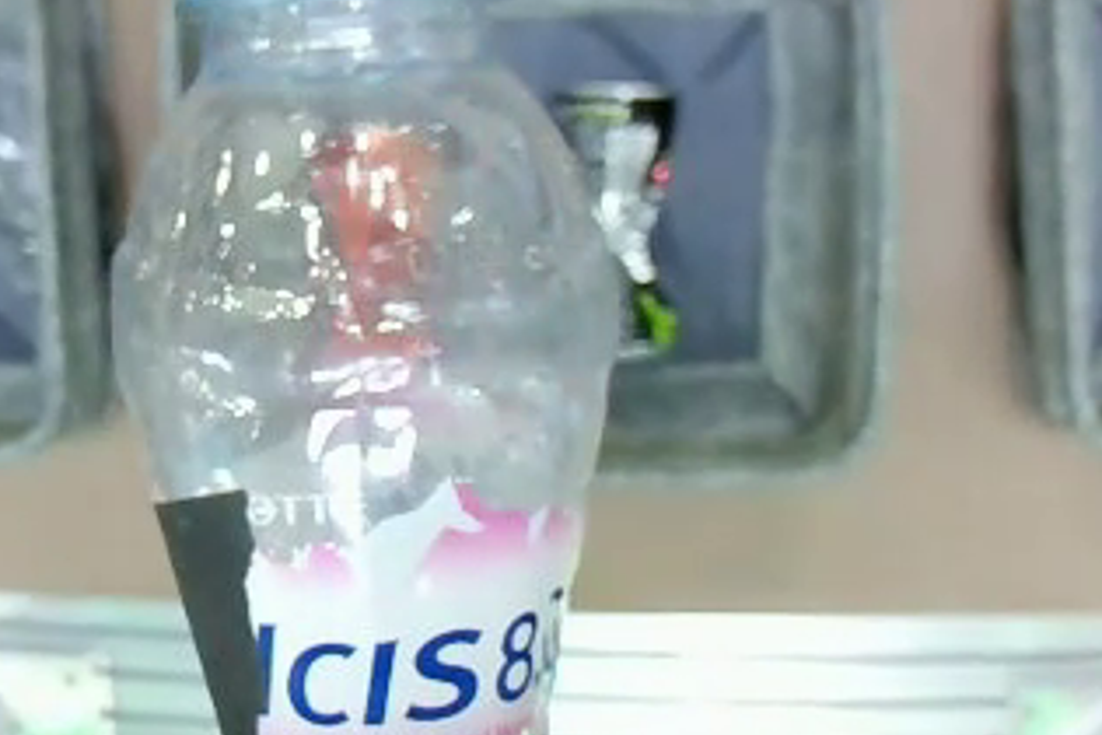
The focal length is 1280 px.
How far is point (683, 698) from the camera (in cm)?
75.4
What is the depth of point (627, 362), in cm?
56.6
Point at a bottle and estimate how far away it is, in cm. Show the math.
Location: (362, 281)
Endpoints: (159, 483), (585, 483)
Apparent size = 585 − 159 = 426 px
Real size ≈ 3.4 cm
Distance from the camera = focal length × real size ÷ apparent size = 1280 × 3.4 ÷ 426 = 10.2 cm
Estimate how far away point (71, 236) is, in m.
0.534
